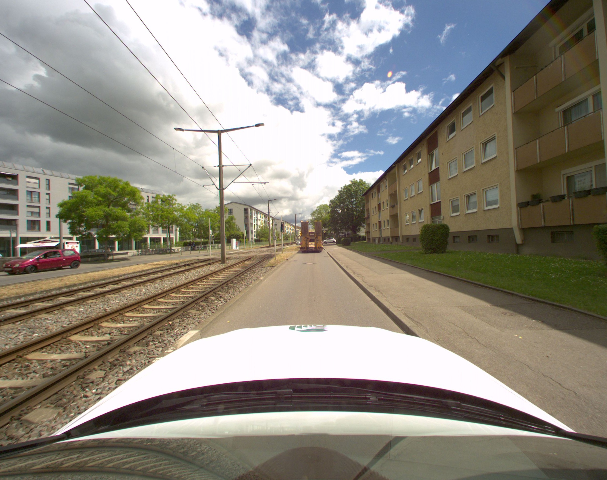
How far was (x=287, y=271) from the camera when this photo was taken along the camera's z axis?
36.8 feet

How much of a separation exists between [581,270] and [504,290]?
2.96m

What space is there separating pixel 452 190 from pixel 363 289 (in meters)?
14.3

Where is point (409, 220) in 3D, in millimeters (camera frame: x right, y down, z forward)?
(11288, -2108, 24701)

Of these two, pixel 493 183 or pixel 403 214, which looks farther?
pixel 403 214

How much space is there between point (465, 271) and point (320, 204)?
69.9m

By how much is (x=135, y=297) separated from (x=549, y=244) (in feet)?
52.8

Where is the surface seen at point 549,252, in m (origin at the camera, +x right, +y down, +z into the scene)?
(10.49, 0.52, 9.86)

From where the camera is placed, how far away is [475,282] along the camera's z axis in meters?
6.28

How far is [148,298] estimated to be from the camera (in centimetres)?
651

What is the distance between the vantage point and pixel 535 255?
32.6 feet

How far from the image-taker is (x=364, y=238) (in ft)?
183

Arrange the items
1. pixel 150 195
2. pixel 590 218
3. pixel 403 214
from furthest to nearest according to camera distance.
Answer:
pixel 150 195 → pixel 403 214 → pixel 590 218

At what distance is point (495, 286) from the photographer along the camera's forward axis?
579 centimetres

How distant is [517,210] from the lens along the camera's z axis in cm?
1115

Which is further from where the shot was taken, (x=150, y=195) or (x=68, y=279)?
(x=150, y=195)

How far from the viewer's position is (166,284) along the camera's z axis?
9.46m

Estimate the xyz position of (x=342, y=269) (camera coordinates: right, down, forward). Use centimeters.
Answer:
(189, 144, 1141)

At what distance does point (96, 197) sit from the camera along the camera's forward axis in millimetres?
19955

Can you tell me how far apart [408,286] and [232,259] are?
58.0 ft

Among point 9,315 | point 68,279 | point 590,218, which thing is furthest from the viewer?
point 68,279

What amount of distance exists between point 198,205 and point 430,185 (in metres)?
35.8
